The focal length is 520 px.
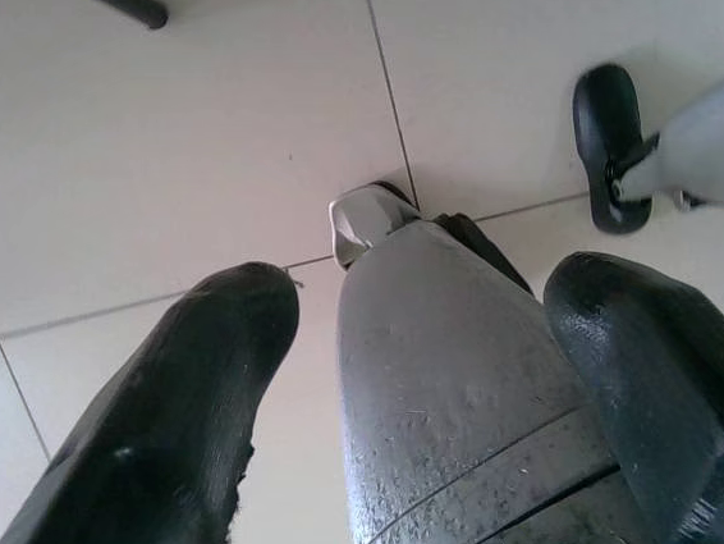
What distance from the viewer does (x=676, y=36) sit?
567mm

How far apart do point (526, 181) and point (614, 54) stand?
0.171m

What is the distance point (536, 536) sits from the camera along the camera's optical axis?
0.089 m

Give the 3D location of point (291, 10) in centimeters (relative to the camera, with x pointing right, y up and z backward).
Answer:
(-7.9, 29.2, -57.8)

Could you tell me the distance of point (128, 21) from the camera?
0.586m

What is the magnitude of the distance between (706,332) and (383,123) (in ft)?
1.844

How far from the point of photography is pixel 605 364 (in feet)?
0.266

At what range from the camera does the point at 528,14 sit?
22.45 inches

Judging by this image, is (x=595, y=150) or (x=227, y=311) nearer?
(x=227, y=311)

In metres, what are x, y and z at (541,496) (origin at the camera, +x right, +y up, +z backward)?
(0.033, -0.040, -0.094)

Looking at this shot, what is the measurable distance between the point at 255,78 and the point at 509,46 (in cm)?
29.2

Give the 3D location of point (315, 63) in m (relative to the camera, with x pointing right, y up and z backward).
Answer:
(-0.053, 0.237, -0.589)

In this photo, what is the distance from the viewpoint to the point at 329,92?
59.5 centimetres

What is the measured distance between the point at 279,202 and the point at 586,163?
362mm

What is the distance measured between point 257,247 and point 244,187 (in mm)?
73

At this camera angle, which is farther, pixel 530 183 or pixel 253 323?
pixel 530 183

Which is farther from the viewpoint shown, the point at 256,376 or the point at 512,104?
the point at 512,104

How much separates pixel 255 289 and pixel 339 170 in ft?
1.750

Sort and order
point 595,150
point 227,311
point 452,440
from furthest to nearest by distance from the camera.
point 595,150, point 452,440, point 227,311

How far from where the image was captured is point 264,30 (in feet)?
1.914

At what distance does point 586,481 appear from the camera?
9.2 cm

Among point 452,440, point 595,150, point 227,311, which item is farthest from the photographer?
point 595,150

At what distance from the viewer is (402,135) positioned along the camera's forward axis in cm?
60.0
